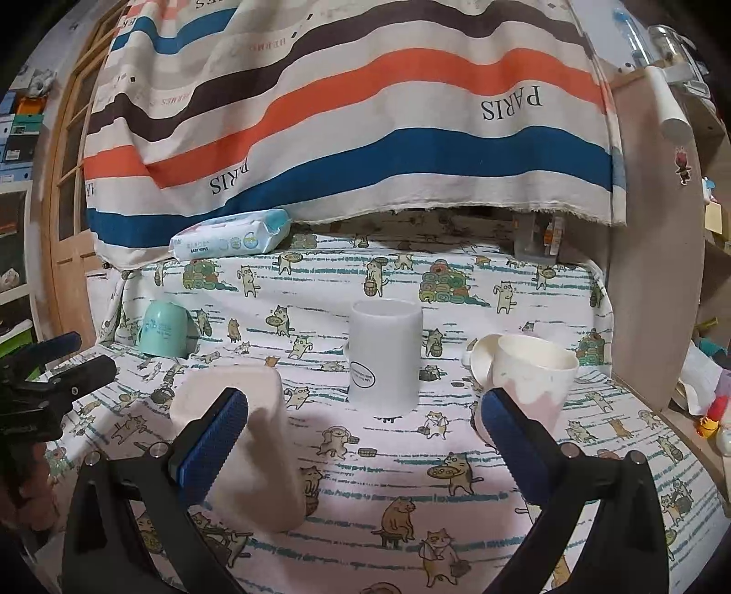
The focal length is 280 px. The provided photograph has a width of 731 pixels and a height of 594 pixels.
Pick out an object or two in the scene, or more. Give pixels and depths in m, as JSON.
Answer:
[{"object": "small cream cup", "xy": [482, 361], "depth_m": 0.370}, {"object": "white mug", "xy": [385, 353], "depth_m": 0.264}]

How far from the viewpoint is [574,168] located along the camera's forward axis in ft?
0.859

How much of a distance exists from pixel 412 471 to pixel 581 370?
1.207 ft

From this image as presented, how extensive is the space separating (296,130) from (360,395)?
411 mm

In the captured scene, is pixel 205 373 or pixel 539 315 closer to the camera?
pixel 205 373

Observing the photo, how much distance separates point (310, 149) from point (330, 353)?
328mm

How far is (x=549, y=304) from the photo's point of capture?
38.5 centimetres

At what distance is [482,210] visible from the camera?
513mm

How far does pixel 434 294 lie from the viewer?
0.398m

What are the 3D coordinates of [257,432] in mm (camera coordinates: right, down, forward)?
(-54, 61, 122)

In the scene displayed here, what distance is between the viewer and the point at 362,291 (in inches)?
15.75

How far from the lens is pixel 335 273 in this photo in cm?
39.8

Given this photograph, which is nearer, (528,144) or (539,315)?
(528,144)

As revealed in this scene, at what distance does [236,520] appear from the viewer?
0.132 metres

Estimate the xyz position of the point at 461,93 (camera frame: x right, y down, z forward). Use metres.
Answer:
(0.140, -0.314, 0.303)

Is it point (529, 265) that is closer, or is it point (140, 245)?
point (529, 265)

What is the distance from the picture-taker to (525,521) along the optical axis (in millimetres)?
135

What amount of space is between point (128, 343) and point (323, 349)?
440 millimetres
